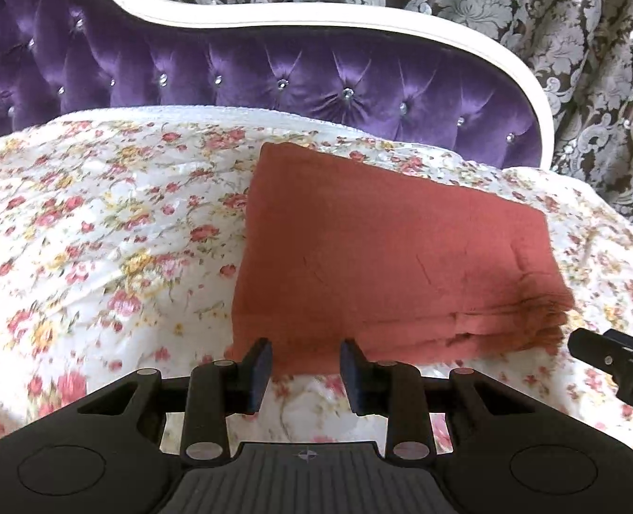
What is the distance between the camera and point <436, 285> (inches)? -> I'd estimate 11.2 in.
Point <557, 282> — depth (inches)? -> 11.1 in or so.
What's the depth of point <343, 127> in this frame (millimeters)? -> 514 mm, roughly.
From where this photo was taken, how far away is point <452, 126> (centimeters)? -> Somewhere near 52.5 cm.
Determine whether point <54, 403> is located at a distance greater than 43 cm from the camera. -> no
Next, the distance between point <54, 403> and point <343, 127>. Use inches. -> approx 19.7 in
